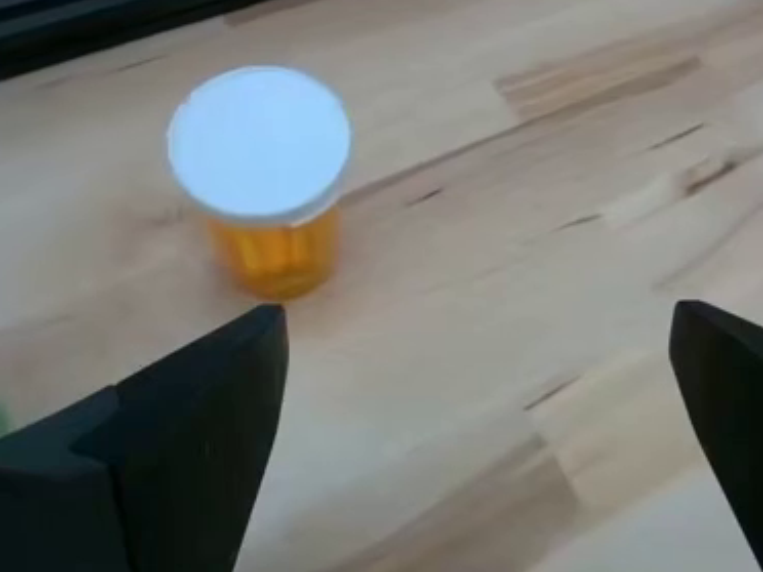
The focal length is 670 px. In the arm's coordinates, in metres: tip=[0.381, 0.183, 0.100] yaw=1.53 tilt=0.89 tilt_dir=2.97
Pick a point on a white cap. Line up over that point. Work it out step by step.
White cap: pixel (259, 140)
Going straight down, the gripper lands at: (403, 456)
Error right in the picture: about -0.047 m
Error up in the picture: about 0.061 m
Picture right, in the arm's axes = (cos(yaw), sin(yaw)) = (cos(1.53), sin(1.53)) = (0.041, 0.999)
Picture up, in the arm's axes = (-sin(yaw), cos(yaw)) = (-0.999, 0.041)
Move = error right * picture right + error up * picture up = -0.047 * (0.041, 0.999) + 0.061 * (-0.999, 0.041) = (-0.063, -0.044) m
New position = tip + move = (0.381, 0.183) + (-0.063, -0.044) = (0.318, 0.139) m
Length of the move = sqrt((-0.063)^2 + (-0.044)^2) = 0.077 m
Lined up before the move (within 0.02 m)? 0.077 >= 0.02, so no
